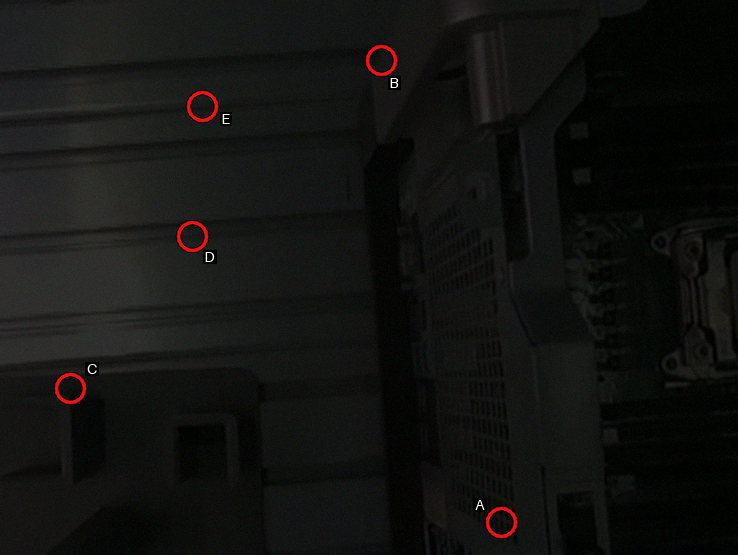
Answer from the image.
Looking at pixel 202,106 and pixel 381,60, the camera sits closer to pixel 381,60.
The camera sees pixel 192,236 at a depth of 372 millimetres.
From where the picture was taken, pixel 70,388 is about 350 millimetres away.
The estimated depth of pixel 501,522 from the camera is 247 millimetres.
